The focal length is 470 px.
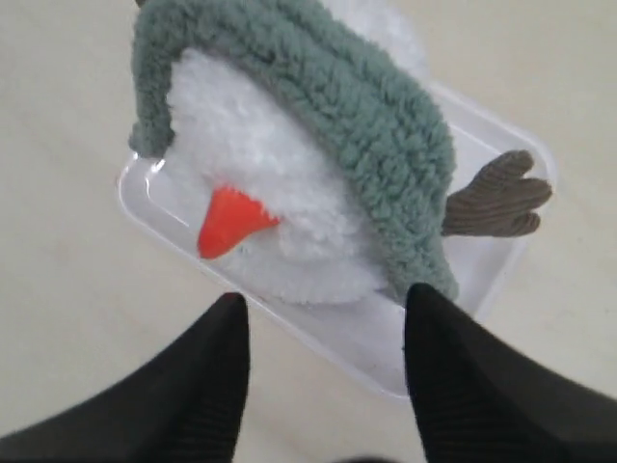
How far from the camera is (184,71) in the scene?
0.536ft

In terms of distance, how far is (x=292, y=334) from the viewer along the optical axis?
12.52 inches

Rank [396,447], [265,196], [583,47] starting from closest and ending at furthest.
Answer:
[265,196]
[396,447]
[583,47]

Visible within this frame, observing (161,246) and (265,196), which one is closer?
(265,196)

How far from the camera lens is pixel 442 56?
1.128ft

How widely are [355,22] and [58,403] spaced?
31.2cm

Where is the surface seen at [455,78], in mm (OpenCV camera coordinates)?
(105, -96, 340)

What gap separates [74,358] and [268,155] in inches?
10.02

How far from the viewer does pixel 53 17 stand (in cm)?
37.4

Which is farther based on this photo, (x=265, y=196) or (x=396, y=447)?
(x=396, y=447)

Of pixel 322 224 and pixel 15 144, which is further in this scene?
pixel 15 144

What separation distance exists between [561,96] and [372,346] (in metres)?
0.216

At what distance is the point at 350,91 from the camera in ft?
0.466

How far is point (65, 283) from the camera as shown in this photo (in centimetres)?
33.8

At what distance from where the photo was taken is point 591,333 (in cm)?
30.5

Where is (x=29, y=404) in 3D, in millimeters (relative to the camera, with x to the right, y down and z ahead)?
(-188, 130, 325)

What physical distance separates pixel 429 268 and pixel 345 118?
0.073 metres

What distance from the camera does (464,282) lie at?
0.316 metres

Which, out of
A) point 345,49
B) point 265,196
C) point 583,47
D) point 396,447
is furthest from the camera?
point 583,47

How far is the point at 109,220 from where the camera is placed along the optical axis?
0.343 m

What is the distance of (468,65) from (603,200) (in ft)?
0.423

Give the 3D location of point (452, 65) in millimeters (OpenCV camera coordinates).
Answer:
(104, -106, 342)

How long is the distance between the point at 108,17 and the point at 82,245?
17.6cm
